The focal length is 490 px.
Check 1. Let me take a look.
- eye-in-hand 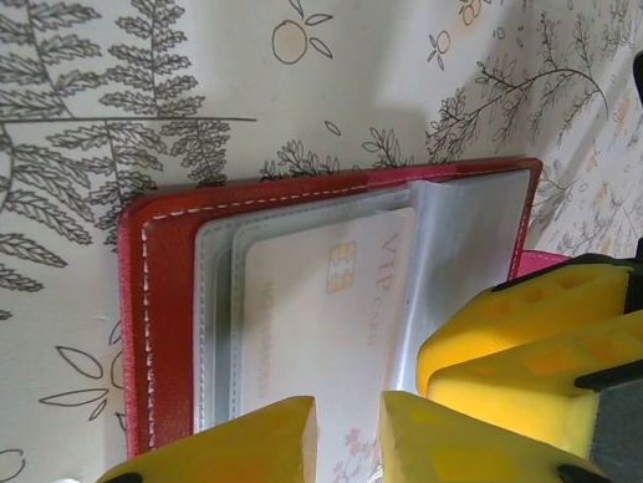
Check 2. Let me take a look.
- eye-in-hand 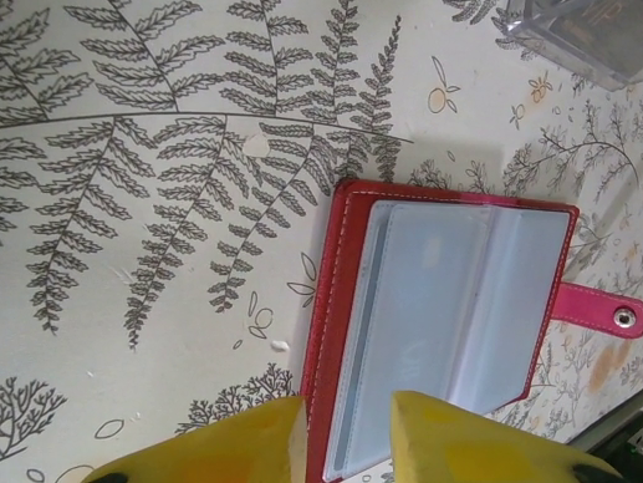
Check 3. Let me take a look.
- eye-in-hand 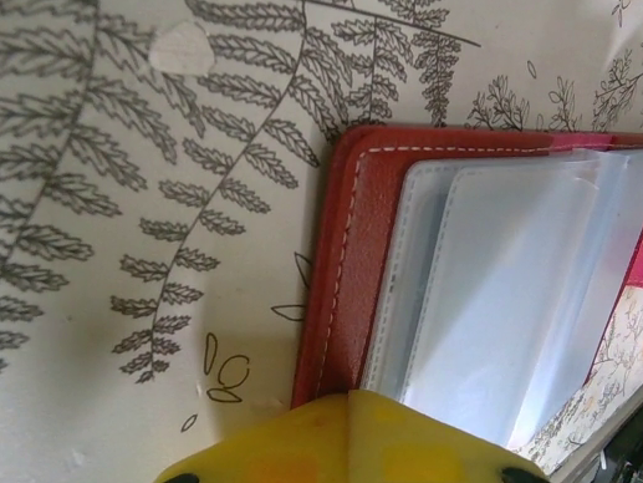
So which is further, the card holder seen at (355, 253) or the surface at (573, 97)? The surface at (573, 97).
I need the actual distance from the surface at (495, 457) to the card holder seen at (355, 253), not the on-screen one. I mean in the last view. 3.6 cm.
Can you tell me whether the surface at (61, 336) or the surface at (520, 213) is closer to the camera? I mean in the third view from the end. The surface at (61, 336).
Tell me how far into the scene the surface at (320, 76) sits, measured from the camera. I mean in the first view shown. 10.0 cm.
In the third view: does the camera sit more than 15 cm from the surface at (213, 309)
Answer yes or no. No.
